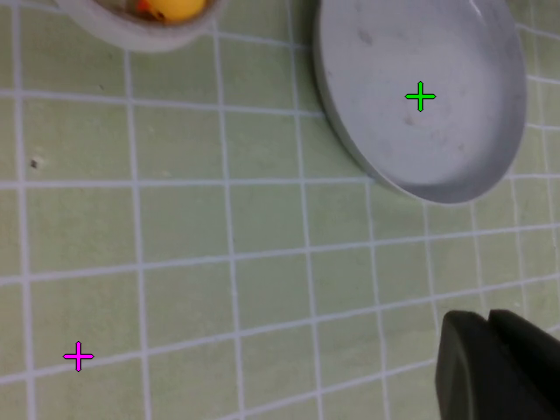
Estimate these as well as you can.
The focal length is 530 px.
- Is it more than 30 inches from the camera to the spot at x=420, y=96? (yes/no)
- no
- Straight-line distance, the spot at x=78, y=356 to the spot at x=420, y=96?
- approx. 10.9 inches
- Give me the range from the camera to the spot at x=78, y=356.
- approx. 9.1 inches
